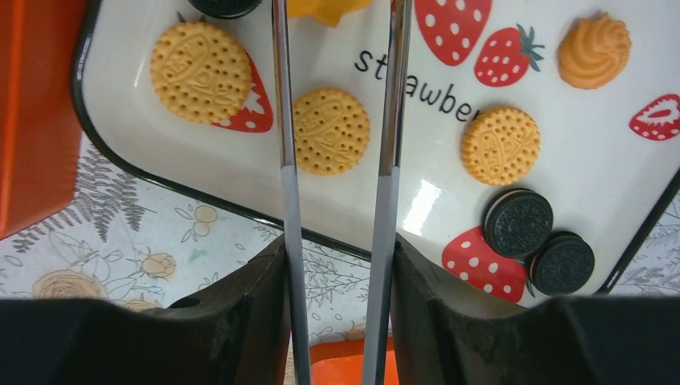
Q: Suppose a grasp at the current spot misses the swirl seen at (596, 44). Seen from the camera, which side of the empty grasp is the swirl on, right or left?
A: Right
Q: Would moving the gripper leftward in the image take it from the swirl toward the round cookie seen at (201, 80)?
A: Yes
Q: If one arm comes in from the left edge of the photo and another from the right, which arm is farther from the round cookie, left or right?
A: Right
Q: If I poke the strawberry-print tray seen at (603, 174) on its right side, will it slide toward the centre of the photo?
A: Yes
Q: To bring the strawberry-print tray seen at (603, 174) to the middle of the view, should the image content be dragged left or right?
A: Left
